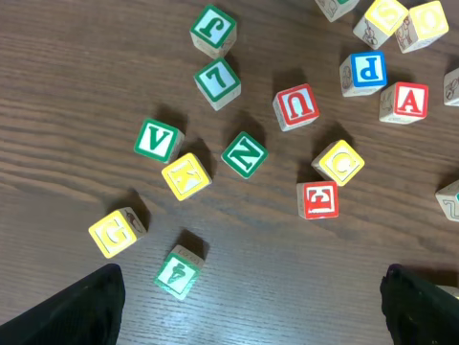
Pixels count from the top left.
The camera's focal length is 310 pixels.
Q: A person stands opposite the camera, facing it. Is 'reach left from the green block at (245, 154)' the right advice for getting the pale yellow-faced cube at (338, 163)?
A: Yes.
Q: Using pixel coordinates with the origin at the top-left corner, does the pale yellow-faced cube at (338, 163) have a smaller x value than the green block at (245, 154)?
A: No.
